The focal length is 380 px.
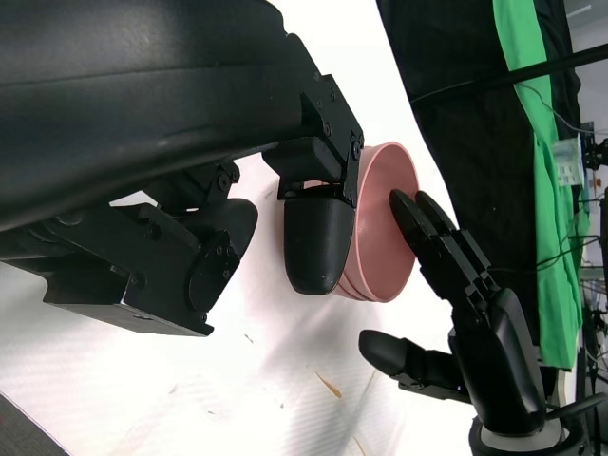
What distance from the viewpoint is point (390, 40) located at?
81.5cm

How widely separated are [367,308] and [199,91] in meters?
0.36

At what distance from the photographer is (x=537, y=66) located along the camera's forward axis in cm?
70.8

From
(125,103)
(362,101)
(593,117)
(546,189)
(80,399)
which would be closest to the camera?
(125,103)

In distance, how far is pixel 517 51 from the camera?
2.363 feet

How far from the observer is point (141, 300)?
0.276 ft

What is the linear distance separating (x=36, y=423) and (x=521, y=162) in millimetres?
901

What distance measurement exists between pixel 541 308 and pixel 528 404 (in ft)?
2.86

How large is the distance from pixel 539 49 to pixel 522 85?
0.311ft

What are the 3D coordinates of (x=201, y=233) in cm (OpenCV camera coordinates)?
(-3.1, 0.1, 10.9)

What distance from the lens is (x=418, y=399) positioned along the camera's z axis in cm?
47.2

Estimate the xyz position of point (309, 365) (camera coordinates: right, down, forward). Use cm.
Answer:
(0.0, 11.7, 32.1)

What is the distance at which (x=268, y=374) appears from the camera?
284mm

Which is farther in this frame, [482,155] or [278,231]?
[482,155]

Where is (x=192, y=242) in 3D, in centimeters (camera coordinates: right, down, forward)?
(-3.1, 0.4, 9.9)

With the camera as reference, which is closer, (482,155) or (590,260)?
(482,155)

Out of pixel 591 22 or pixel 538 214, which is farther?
pixel 591 22

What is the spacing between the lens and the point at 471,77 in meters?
0.78

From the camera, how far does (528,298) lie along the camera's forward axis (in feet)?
3.17

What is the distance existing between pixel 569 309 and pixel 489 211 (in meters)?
0.40

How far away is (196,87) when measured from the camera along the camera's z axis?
0.07 meters

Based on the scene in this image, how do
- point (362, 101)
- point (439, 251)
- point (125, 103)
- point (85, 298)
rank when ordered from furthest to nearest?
point (362, 101), point (439, 251), point (85, 298), point (125, 103)

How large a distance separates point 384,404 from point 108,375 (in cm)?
30.6
